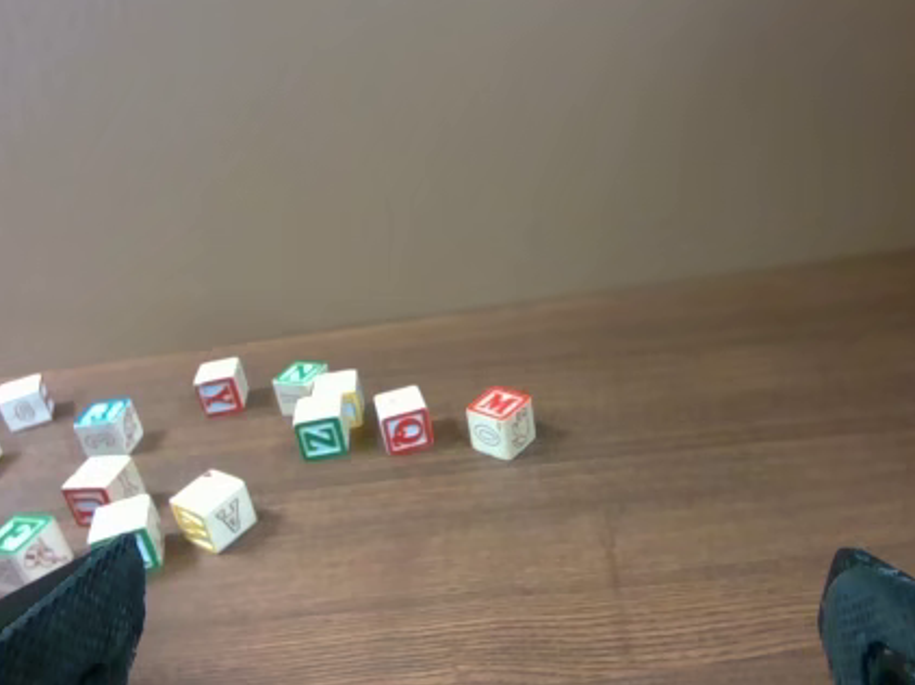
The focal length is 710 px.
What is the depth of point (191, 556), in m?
0.388
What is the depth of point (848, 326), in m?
0.523
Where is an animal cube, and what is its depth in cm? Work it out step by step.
Location: (213, 506)
Edges: (185, 532), (244, 488)
Apparent size = sqrt((244 - 185)^2 + (532 - 488)^2) = 74 px
True size ≈ 4.0 cm
Distance = focal length * true size / apparent size = 710 * 4.0 / 74 = 38.4 cm
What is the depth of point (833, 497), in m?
0.365
